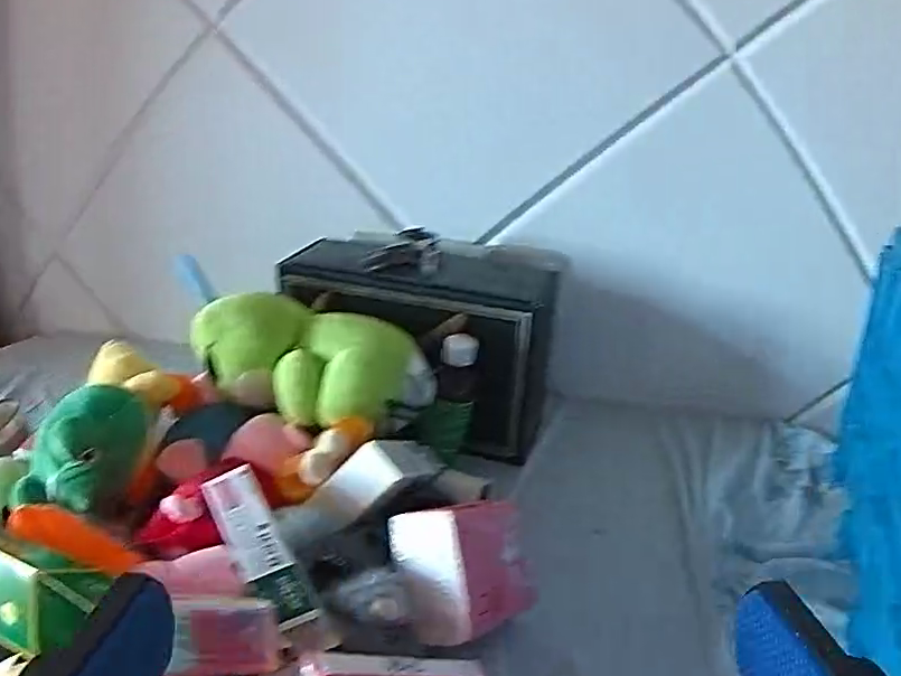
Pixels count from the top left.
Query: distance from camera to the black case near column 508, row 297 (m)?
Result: about 0.63 meters
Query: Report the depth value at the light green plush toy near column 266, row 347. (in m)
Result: about 0.56 meters
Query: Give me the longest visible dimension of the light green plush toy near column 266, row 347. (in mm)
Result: about 213 millimeters
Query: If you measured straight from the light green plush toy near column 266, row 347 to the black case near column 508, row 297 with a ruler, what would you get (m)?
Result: about 0.23 meters
